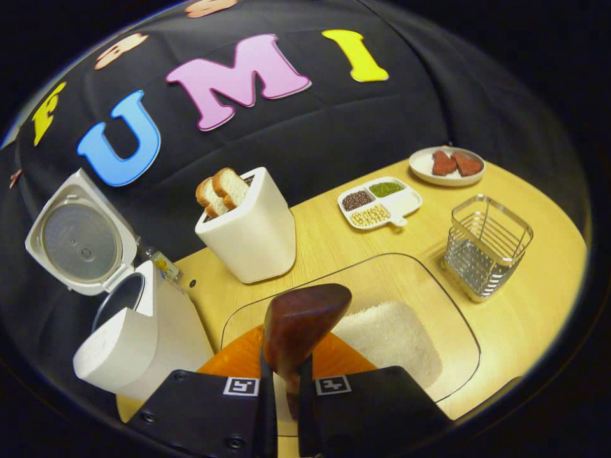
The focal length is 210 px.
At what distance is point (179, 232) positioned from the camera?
0.581 meters

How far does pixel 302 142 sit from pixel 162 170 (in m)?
0.423

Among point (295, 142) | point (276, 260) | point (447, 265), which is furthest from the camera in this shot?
point (295, 142)

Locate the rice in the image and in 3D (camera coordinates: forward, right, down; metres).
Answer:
(394, 340), at (0.184, 0.107, 0.142)

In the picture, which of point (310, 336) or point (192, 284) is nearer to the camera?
point (310, 336)

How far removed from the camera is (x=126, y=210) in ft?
1.586

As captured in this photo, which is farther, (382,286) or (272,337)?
(382,286)

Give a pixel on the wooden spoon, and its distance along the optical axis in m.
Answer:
(299,327), 0.069 m

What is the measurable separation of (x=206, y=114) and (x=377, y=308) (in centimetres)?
62.3

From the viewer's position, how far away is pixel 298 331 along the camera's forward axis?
0.069 metres

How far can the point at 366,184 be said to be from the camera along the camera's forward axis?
1.523ft

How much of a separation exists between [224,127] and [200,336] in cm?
55.6

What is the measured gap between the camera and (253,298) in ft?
1.109

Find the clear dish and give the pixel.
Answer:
(449, 318)

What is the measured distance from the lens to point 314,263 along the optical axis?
35.6 cm

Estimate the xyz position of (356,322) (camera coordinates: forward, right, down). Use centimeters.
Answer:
(22.4, 6.6, 13.0)

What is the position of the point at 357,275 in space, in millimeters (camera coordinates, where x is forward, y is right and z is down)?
(298, 80, 80)

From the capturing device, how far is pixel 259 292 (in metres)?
0.346

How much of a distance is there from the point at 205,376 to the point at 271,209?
0.297 meters

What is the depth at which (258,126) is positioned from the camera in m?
0.487
